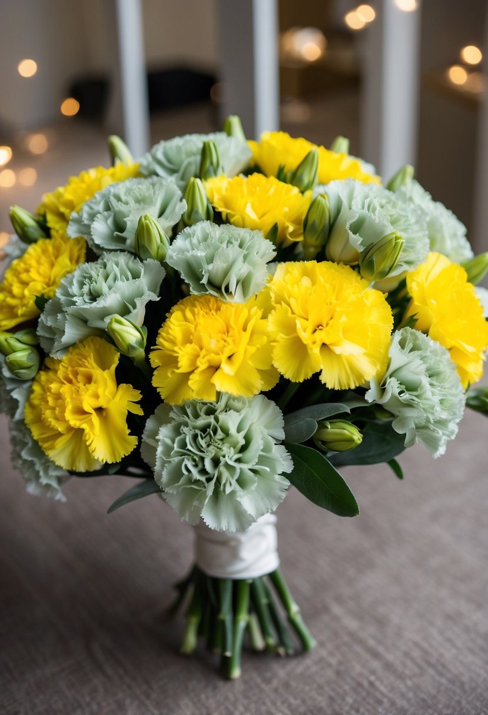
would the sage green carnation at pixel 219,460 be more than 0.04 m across Yes
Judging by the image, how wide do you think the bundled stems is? ~0.079 m
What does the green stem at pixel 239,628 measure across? ~0.006 m
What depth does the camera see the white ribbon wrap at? ~0.637 m
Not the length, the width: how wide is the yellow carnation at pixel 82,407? ~0.062 m
